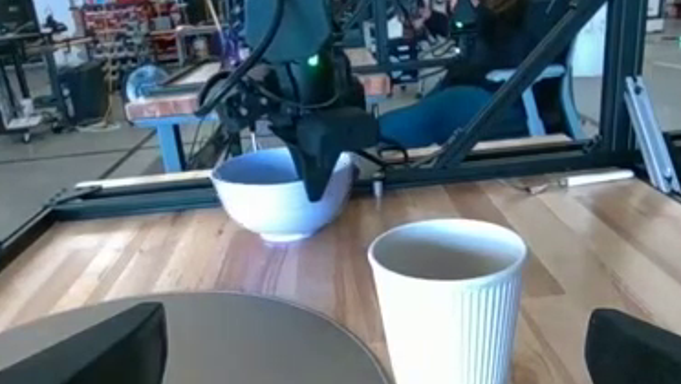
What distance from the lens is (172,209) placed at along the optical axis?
0.80 metres

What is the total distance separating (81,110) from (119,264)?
4384 mm

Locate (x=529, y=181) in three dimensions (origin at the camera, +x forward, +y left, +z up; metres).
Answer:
(0.763, -0.242, 0.012)

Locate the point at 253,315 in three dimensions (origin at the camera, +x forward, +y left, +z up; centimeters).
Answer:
(49.1, 7.3, -10.4)

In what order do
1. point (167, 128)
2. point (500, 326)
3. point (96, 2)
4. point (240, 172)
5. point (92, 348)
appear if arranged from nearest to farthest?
point (92, 348) < point (500, 326) < point (240, 172) < point (167, 128) < point (96, 2)

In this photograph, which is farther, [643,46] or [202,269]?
[643,46]

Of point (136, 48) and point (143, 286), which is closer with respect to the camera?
point (143, 286)

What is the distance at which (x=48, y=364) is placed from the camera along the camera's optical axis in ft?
0.25

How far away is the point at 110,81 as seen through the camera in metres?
4.67

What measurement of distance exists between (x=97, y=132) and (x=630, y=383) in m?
4.95

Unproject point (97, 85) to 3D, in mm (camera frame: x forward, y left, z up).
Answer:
(4595, 1863, 816)

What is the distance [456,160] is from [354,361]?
0.45m

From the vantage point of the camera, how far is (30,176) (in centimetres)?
422.4

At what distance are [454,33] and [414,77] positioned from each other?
221 millimetres

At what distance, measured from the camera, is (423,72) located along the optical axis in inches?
89.98

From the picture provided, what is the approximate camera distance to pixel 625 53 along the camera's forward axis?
755mm

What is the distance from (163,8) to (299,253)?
4287mm

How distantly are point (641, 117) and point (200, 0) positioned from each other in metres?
4.03

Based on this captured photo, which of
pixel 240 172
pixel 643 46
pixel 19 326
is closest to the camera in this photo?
pixel 19 326

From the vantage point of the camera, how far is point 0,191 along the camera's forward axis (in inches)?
156.70

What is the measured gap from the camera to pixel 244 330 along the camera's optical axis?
1.537ft

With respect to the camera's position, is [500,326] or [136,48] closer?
[500,326]

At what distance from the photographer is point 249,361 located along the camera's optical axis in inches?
16.66
